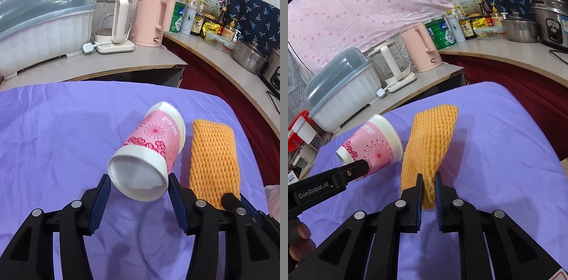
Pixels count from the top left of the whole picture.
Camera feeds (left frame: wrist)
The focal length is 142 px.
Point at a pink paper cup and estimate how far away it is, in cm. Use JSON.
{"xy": [149, 156], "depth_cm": 9.7}
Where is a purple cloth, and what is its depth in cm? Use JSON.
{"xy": [34, 140], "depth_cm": 18.0}
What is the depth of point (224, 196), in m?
0.126
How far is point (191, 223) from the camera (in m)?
0.063
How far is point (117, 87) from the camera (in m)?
0.270
